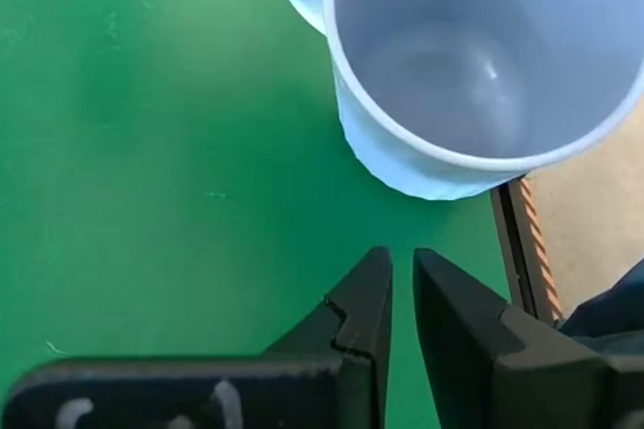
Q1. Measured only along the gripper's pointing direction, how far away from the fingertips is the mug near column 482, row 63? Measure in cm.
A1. 7.4cm

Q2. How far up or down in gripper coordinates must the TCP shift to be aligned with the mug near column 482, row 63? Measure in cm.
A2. 4.3cm up

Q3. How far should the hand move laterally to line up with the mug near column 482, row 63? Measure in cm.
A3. 3.4cm right

